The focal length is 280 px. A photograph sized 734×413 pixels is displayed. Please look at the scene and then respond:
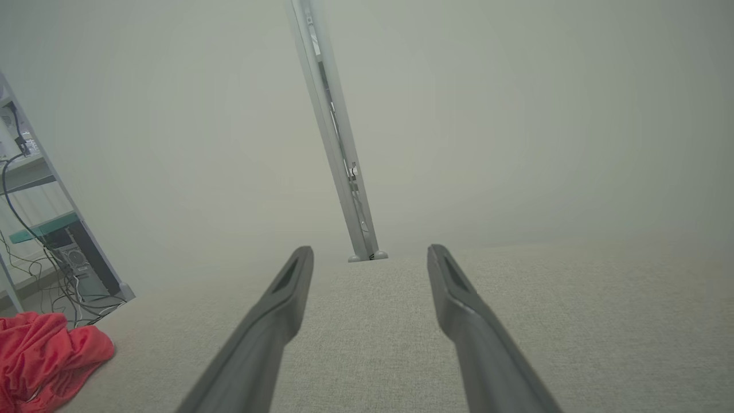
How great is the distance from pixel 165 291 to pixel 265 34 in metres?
0.606

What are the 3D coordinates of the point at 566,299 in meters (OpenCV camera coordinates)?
(0.218, 0.076, 0.302)

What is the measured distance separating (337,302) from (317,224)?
0.434 meters

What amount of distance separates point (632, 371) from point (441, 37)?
61.6 cm

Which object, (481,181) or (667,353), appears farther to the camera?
(481,181)

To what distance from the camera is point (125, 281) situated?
3.437 feet

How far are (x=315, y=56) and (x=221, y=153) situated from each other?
1.171 ft

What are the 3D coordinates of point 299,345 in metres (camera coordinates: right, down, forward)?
(-0.076, 0.132, 0.318)

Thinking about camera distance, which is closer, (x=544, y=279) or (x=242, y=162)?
(x=544, y=279)

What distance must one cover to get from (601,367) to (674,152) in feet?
1.973

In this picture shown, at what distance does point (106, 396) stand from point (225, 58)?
27.61 inches

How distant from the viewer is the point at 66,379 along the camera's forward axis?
338 mm

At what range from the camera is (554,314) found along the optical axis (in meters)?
0.285

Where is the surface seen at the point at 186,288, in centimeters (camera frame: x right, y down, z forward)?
(-36.5, 12.1, 56.7)

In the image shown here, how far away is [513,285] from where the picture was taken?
34.3 cm

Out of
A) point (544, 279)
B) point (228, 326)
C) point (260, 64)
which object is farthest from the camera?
point (260, 64)

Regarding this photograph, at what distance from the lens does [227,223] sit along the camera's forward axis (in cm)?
85.2

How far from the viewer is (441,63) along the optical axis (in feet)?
1.919

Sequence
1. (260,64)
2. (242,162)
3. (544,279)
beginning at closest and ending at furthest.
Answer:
(544,279) → (260,64) → (242,162)

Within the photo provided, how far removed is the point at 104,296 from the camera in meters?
1.438

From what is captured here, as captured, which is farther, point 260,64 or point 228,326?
point 260,64

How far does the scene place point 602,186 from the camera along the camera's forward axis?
602mm

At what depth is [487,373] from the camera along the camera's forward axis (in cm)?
6.3
